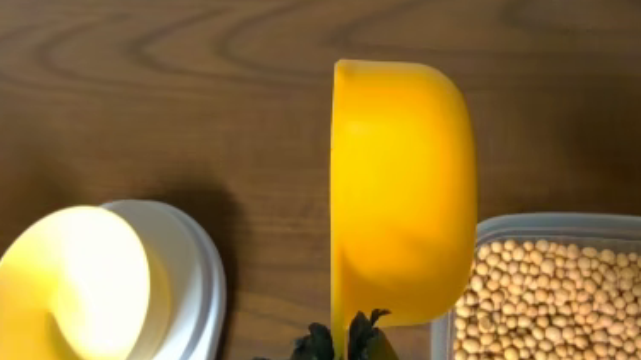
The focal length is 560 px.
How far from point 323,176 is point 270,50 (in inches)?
5.11

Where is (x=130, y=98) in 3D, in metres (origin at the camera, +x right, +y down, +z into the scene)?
(-0.168, -0.072, 0.490)

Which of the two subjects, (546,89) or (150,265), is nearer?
(150,265)

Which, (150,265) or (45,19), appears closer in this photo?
(150,265)

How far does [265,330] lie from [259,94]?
187mm

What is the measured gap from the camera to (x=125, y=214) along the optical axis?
1.289ft

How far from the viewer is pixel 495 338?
276 millimetres

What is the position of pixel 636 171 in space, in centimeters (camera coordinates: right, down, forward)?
(20.1, -0.5, 34.8)

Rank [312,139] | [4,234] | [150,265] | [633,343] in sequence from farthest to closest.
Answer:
[4,234] > [312,139] > [150,265] > [633,343]

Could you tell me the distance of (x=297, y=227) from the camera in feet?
1.29

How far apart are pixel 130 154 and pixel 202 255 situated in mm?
141

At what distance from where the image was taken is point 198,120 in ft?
1.50

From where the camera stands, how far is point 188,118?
1.513 ft

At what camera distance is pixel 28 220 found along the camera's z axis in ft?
1.54

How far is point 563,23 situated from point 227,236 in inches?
11.51

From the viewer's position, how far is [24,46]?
559 mm

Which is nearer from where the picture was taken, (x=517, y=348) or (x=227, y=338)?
(x=517, y=348)

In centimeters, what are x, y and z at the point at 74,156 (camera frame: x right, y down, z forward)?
(-21.5, -2.1, 48.3)

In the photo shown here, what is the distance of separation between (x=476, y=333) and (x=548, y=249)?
5.7 cm

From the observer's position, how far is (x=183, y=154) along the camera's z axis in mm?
448

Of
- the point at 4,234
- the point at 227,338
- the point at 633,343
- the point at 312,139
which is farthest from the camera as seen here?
the point at 4,234

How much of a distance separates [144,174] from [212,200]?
0.230ft

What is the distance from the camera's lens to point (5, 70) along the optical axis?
553 millimetres
